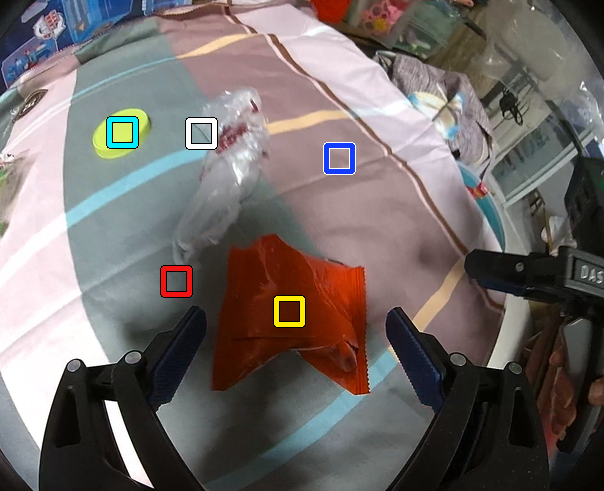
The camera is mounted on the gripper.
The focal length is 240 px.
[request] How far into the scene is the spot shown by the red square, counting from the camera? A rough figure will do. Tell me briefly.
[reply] Close to 0.12 meters.
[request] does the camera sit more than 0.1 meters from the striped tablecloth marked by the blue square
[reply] Yes
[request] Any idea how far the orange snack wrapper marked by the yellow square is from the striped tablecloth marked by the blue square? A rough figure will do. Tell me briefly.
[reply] My estimate is 0.15 meters.
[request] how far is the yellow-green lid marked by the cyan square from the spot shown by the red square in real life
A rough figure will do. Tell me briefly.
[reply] Roughly 0.14 meters in a straight line.
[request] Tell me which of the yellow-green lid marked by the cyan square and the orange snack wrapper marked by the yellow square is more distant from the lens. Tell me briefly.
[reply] The yellow-green lid, it's more distant.
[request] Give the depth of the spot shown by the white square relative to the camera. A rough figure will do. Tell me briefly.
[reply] Approximately 0.17 meters.
